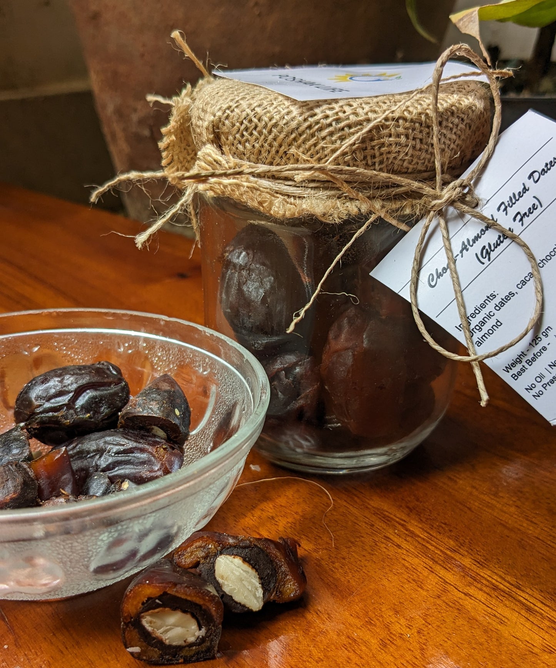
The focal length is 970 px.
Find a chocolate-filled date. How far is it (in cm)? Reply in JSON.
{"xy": [262, 290], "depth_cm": 28.1}
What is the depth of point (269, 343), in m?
0.287
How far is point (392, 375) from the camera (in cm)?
27.7
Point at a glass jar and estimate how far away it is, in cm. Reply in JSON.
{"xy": [335, 342], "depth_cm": 27.4}
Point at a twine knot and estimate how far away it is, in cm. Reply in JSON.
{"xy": [345, 189], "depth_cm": 25.6}
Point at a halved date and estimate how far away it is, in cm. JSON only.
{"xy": [245, 568], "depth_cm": 24.5}
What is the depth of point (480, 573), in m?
0.266
